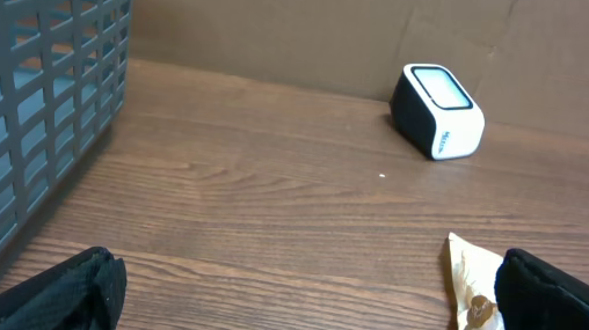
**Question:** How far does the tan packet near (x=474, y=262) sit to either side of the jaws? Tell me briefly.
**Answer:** Best guess: 14.3 cm to the right.

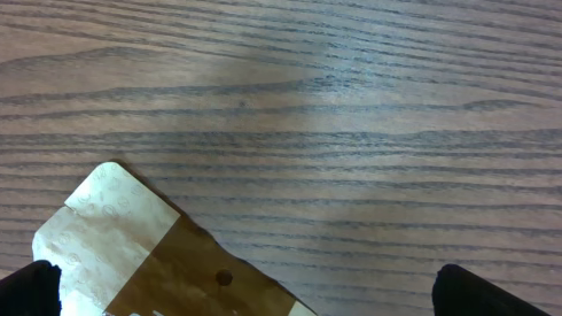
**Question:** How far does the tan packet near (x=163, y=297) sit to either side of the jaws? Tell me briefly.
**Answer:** Best guess: 3.9 cm to the left.

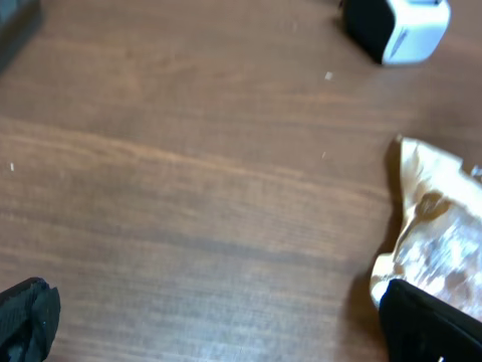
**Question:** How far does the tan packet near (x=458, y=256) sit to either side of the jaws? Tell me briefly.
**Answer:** Best guess: 14.9 cm to the right.

